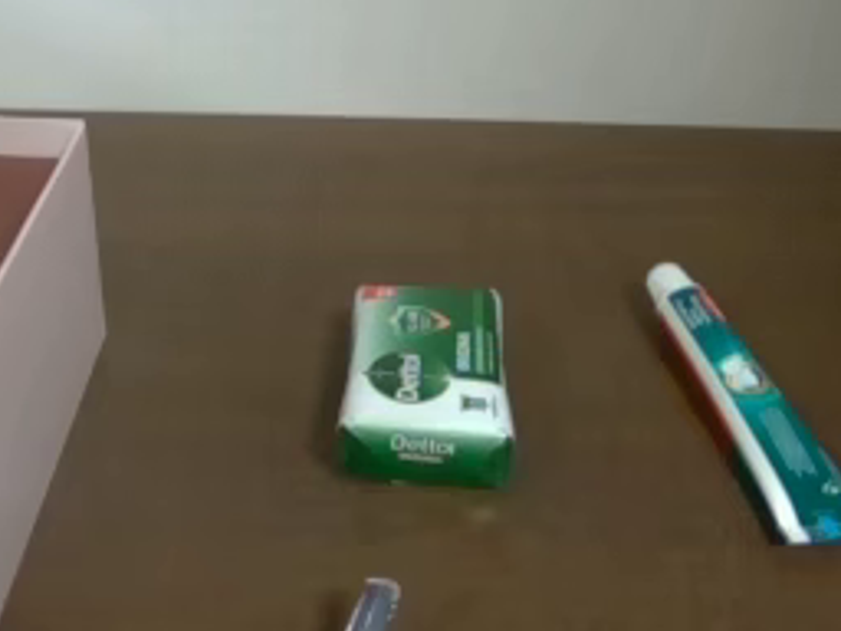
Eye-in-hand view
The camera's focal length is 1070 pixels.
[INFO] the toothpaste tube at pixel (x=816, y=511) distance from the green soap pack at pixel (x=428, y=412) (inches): 4.9
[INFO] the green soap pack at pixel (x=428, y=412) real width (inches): 2.1
